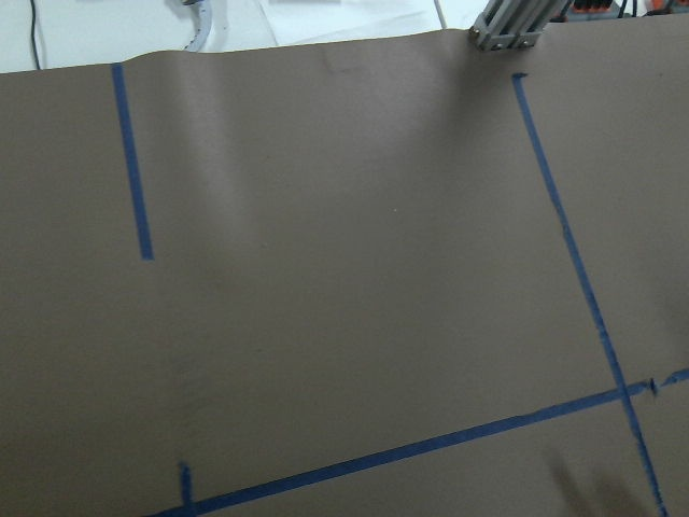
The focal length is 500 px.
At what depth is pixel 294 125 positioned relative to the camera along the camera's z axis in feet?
1.585

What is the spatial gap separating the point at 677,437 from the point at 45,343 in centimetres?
57.0

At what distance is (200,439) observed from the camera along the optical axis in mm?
405

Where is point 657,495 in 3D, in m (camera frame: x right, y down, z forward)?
(0.286, 0.215, 0.455)

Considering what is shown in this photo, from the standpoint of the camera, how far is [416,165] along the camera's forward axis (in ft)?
1.623

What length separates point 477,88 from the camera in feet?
1.729

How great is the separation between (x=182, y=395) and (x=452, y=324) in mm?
244

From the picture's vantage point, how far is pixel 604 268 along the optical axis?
503 millimetres

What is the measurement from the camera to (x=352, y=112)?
1.630 feet

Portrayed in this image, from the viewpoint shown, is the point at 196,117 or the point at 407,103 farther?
the point at 407,103

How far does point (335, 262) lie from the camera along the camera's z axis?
45.9 centimetres

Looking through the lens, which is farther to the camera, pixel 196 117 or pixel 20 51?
pixel 20 51

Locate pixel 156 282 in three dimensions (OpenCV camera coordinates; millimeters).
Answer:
(-161, 18, 428)

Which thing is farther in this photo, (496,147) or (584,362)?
(496,147)

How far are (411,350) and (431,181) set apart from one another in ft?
0.546

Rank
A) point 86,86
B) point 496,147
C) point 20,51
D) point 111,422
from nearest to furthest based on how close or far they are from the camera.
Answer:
1. point 111,422
2. point 86,86
3. point 496,147
4. point 20,51

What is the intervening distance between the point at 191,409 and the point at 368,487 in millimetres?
160

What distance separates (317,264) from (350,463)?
0.568ft

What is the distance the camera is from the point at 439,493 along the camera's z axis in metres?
0.425

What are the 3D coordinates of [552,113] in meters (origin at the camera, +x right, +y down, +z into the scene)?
(0.222, -0.158, 0.536)

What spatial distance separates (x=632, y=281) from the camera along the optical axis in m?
0.504

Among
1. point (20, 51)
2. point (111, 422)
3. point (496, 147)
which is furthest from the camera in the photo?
point (20, 51)

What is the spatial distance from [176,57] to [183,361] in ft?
0.937
